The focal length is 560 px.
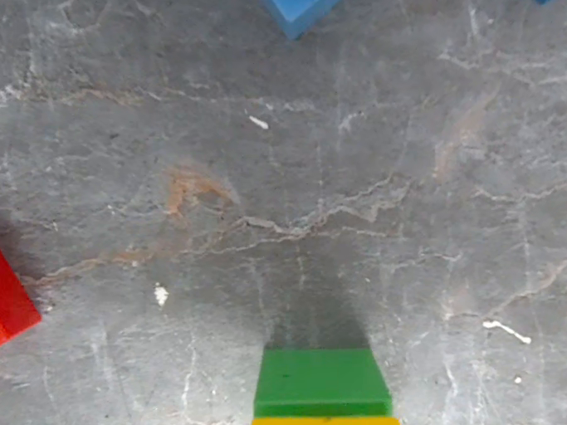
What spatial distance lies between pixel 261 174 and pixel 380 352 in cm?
5.9

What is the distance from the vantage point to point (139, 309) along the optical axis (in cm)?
16.0

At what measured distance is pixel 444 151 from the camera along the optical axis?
0.155 metres

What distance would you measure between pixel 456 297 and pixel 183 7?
0.348ft

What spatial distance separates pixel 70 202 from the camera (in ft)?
0.520

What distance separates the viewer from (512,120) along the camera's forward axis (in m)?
0.154

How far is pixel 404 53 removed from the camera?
0.503 feet

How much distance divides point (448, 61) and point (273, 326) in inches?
3.36

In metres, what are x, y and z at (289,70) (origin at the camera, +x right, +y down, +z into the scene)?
(0.002, -0.035, 0.155)

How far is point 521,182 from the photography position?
15.5 centimetres

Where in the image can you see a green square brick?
(324, 383)

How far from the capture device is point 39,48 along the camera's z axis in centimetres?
15.6

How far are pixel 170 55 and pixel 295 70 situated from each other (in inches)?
1.31

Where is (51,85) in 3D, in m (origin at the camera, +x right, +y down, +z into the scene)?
(-0.060, -0.031, 0.157)

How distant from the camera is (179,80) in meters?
0.156
